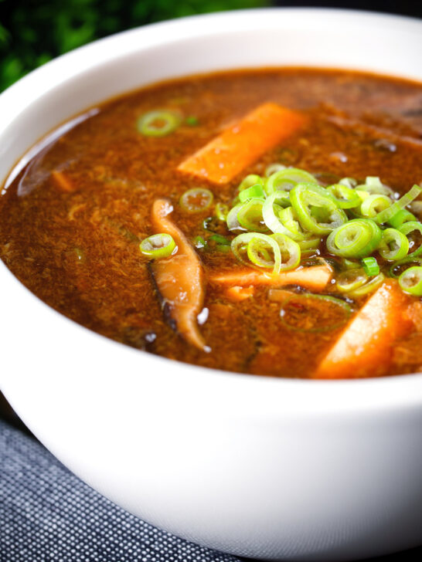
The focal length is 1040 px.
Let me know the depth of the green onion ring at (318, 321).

26.6 centimetres

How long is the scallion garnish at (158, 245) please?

1.0 centimetres

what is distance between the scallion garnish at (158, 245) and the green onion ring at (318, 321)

5.2 centimetres

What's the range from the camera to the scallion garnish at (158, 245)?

28.8 centimetres

